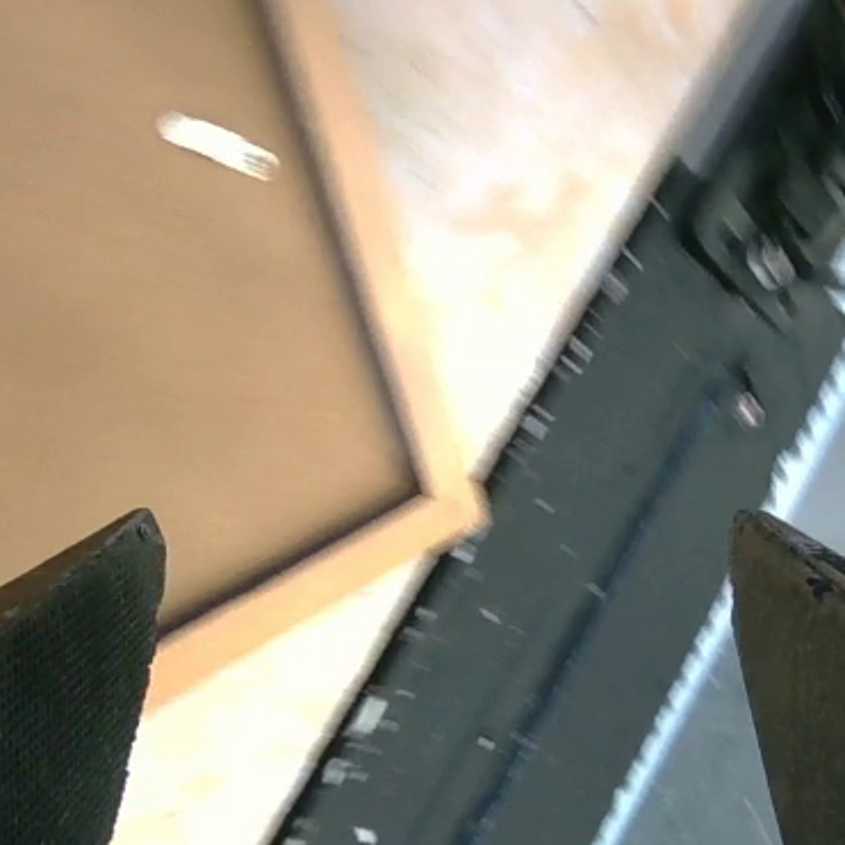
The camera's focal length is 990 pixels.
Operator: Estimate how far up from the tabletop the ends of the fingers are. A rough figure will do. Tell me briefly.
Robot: The tool tip's height over the tabletop is 130 millimetres.
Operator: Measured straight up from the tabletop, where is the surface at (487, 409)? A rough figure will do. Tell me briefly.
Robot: Measured up from the tabletop, the surface at (487, 409) is at 0 millimetres.
